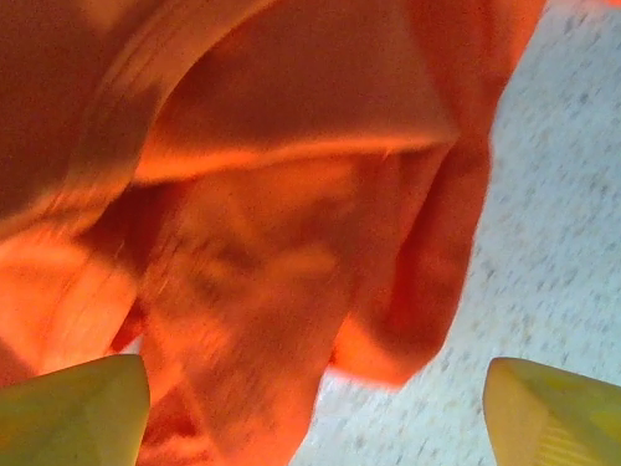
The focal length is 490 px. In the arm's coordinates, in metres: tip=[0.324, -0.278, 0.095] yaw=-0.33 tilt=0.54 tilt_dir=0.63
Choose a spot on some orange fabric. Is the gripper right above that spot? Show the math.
Orange fabric: at (210, 144)
Going straight down, the gripper lands at: (265, 324)
Offset right in the image ≈ -0.016 m
Offset up in the image ≈ 0.047 m
Image right, in the arm's axes = (cos(yaw), sin(yaw)) = (cos(-0.33), sin(-0.33)) = (0.946, -0.324)
Image up, in the arm's axes = (-sin(yaw), cos(yaw)) = (0.324, 0.946)
Move = offset right × image right + offset up × image up = -0.016 × (0.946, -0.324) + 0.047 × (0.324, 0.946) = (0.000, 0.050) m
Target = tip + move = (0.324, -0.278) + (0.000, 0.050) = (0.324, -0.228) m
Length of the move = √(0.000² + 0.050²) = 0.050 m
Lined up (within 0.02 m)? 0.050 ≥ 0.02, so no
